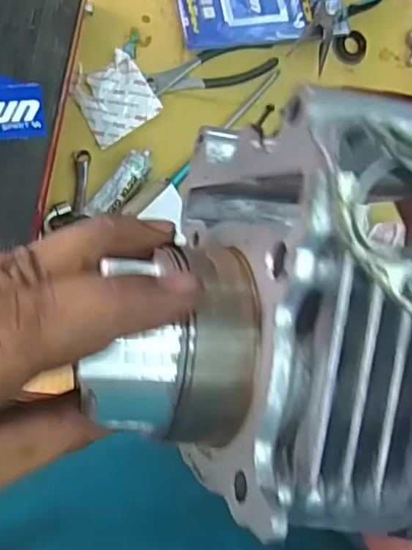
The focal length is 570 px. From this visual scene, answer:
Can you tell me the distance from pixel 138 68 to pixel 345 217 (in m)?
0.55

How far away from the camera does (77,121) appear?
2.019 feet

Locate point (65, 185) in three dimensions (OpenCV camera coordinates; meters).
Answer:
(-0.156, -0.099, 0.616)

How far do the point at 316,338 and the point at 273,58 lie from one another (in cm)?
60.6

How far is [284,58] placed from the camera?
0.69 m

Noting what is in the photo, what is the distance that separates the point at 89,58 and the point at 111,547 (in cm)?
56.2

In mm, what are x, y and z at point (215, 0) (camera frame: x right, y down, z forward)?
(8, -317, 675)

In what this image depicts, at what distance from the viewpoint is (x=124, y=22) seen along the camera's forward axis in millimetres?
653

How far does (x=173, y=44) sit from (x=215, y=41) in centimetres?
4.8

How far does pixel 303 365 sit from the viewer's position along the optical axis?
0.497 ft

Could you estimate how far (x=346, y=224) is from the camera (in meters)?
0.14

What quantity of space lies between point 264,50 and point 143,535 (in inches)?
23.84

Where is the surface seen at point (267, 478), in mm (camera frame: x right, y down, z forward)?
(16, 53, 148)

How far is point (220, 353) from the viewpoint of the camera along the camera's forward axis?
15.1 centimetres

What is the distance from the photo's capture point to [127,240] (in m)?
0.17

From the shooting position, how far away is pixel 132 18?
25.83 inches

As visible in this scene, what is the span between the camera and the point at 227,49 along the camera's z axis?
2.216ft
